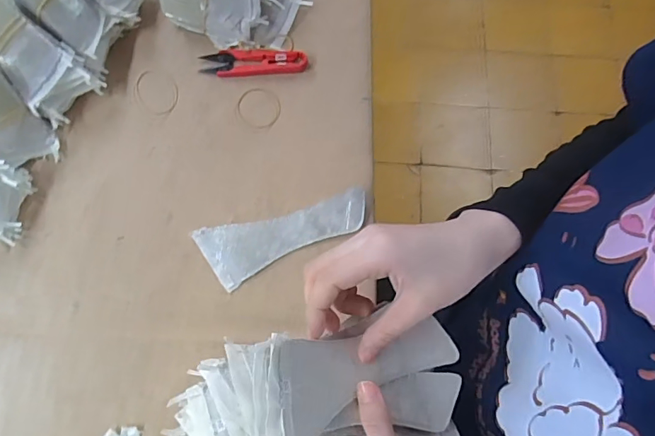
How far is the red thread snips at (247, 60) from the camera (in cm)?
50.0
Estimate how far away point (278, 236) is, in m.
0.440
